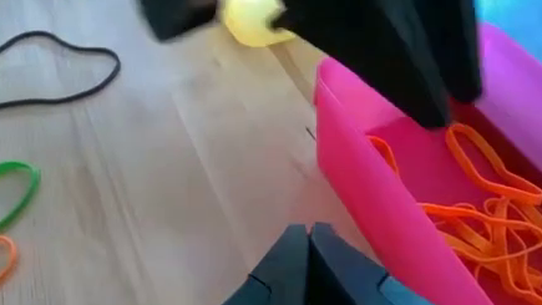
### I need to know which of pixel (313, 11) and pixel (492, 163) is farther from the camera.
Pixel (492, 163).

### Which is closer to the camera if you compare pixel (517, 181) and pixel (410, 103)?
Pixel (410, 103).

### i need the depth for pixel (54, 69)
Approx. 30 cm.

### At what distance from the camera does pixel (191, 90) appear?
Approx. 29 cm.

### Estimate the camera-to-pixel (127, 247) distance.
Approx. 22 cm.

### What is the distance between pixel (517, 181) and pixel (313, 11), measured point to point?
Approx. 17 cm.

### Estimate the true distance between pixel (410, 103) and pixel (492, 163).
Approx. 13 cm.

